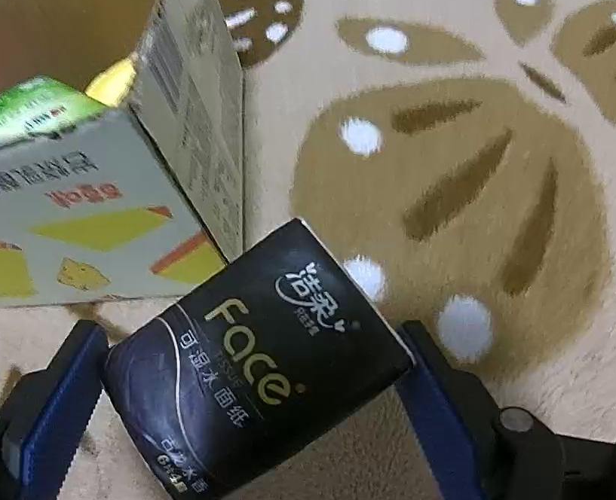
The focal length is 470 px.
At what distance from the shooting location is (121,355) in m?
0.103

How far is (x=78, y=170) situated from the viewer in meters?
0.119

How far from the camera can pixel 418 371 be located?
0.326ft

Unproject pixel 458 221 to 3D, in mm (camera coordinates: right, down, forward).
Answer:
(66, -11, 198)

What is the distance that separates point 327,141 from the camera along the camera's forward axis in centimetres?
22.9

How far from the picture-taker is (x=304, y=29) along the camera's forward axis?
280 millimetres

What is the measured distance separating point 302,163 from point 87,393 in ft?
0.519

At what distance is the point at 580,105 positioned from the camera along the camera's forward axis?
21.6cm

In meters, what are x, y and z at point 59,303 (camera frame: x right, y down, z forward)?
(-0.122, 0.029, 0.207)

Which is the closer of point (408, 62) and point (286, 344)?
point (286, 344)

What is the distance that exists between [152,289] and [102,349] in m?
0.088

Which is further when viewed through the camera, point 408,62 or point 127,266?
point 408,62

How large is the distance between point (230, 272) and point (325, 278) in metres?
0.022

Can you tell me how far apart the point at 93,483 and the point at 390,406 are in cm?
12.4

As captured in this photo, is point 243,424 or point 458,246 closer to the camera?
point 243,424

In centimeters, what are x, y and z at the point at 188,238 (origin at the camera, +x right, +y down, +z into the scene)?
(-4.2, -0.4, 16.0)

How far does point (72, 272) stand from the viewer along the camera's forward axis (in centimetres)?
17.6

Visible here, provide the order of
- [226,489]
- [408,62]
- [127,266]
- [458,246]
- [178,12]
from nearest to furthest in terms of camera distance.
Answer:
[226,489]
[178,12]
[127,266]
[458,246]
[408,62]

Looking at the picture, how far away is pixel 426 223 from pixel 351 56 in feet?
0.399

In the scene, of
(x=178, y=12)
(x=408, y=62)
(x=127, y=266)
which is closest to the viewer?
(x=178, y=12)

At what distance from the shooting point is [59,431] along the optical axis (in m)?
0.076

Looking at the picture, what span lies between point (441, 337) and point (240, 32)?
0.768ft

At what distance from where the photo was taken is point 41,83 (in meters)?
0.184
